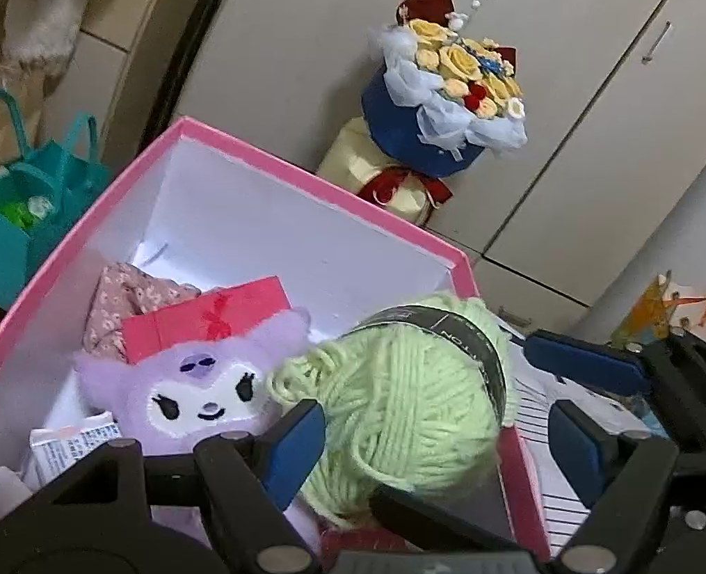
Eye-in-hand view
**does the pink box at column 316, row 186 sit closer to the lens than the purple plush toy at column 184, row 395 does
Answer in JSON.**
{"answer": false}

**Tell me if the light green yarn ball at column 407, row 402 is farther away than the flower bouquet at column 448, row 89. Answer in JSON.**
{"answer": false}

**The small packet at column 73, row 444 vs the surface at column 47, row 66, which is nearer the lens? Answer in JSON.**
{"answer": "small packet at column 73, row 444"}

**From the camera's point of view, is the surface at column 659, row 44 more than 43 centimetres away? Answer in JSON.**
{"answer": true}

